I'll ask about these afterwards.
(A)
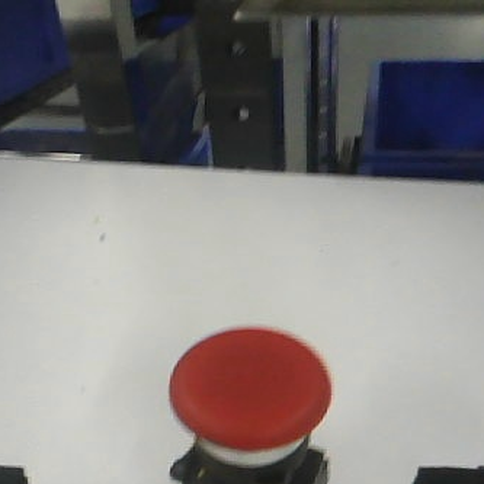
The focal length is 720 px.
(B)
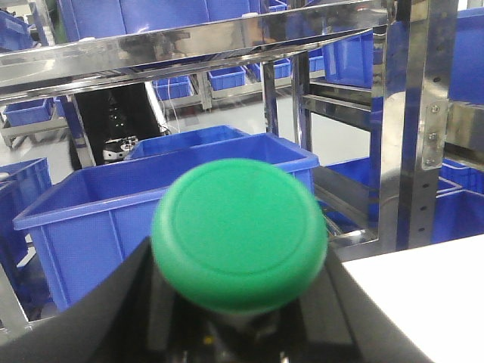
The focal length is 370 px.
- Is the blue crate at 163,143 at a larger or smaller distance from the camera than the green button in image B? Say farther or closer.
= farther
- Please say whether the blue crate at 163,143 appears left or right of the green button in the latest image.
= left
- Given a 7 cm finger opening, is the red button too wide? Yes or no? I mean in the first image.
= No.
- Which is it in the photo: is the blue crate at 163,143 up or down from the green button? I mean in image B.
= up
